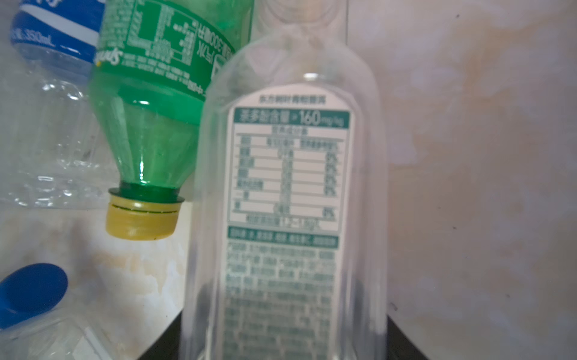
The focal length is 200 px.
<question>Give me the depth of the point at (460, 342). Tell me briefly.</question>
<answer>The camera is 83 mm from the point at (460, 342).</answer>
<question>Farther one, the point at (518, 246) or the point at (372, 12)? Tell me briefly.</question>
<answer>The point at (372, 12), it's more distant.</answer>
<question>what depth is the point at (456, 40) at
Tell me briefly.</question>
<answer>Roughly 96 mm from the viewpoint.</answer>
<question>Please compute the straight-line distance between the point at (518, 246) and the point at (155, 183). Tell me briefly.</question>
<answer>That's roughly 155 mm.</answer>
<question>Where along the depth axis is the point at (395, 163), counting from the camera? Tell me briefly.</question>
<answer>98 mm.</answer>
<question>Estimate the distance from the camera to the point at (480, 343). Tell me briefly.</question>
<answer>81 mm or so.</answer>
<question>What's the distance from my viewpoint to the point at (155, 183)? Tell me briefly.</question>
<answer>Depth: 92 mm.</answer>
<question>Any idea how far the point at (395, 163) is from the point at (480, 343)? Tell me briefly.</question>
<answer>They're about 75 mm apart.</answer>
